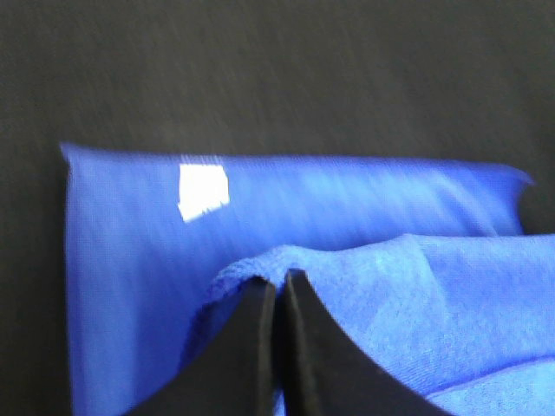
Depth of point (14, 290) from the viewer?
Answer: I'd say 7.4 inches.
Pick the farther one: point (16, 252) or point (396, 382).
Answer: Point (16, 252) is the farther one.
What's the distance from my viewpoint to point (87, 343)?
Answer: The camera is 7.6 inches from point (87, 343).
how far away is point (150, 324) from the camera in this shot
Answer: Roughly 8.1 inches.
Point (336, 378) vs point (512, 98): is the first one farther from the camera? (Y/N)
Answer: N
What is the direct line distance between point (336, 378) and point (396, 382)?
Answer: I get 0.4 inches.
